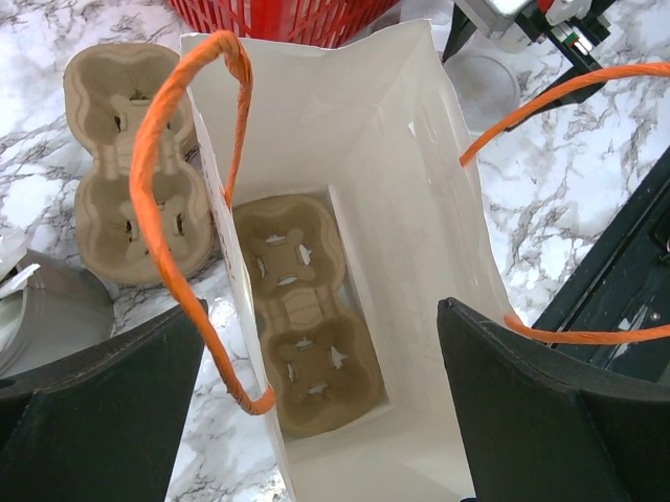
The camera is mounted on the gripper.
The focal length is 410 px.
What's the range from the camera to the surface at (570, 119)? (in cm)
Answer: Somewhere near 53 cm.
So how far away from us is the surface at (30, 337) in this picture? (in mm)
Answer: I'd say 237 mm.
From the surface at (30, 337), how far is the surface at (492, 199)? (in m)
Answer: 0.46 m
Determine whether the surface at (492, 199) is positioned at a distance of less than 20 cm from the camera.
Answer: no
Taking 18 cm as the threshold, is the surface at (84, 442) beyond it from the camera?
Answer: no
